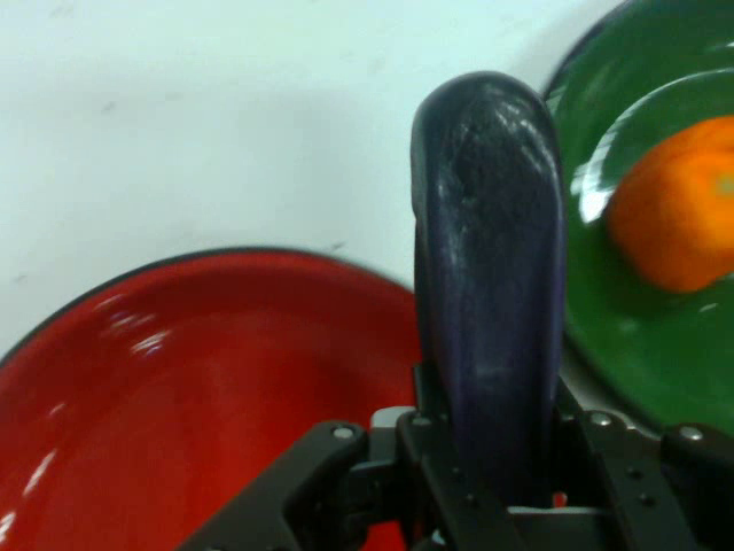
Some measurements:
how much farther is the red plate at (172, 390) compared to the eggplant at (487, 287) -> 139 mm.
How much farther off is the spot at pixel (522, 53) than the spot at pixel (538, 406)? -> Depth difference is 180 mm.
